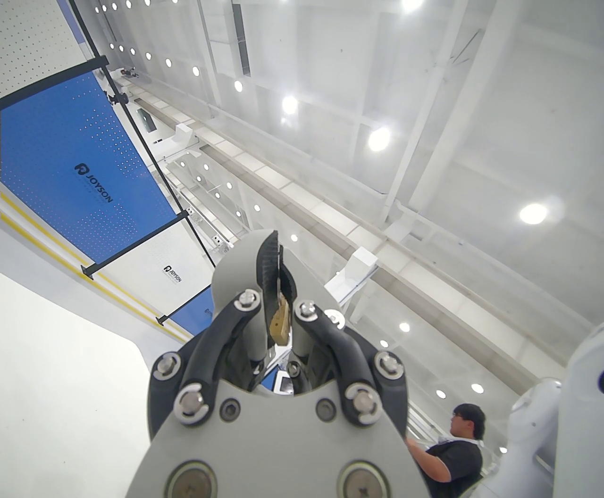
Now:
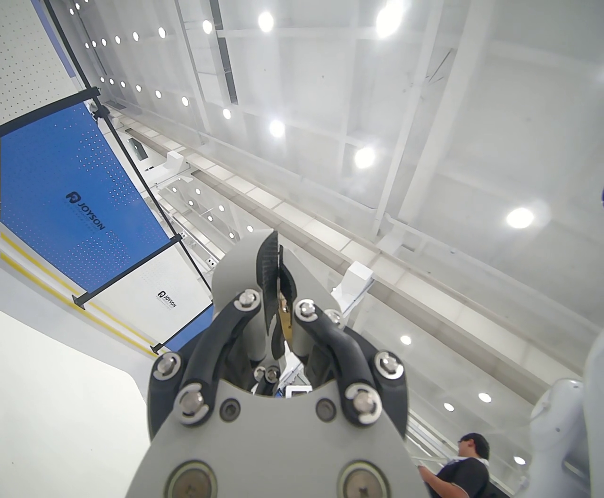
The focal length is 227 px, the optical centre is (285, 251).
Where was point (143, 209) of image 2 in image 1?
[151, 184]
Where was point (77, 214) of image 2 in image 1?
[85, 186]
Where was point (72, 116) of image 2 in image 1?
[80, 86]
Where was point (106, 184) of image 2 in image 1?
[114, 156]
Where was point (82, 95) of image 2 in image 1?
[90, 64]
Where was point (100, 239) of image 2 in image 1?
[108, 212]
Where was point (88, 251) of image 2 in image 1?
[96, 223]
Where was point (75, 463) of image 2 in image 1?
[80, 424]
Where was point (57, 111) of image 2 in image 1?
[66, 80]
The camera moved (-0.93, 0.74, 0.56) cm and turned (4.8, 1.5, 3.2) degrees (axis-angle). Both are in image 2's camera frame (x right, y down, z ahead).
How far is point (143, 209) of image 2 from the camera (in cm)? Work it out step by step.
In image 1: (151, 184)
Lens distortion: small
Without the rotation = (151, 184) rotated by (-4.8, -1.5, -3.2) degrees = (143, 211)
Disparity in y = 211 - 209 = 2 px, too small to triangulate
Estimated depth ≈ 176.6 cm
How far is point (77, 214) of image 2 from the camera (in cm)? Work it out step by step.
In image 1: (85, 186)
Lens distortion: too large to triangulate
Estimated depth ≈ 151.6 cm
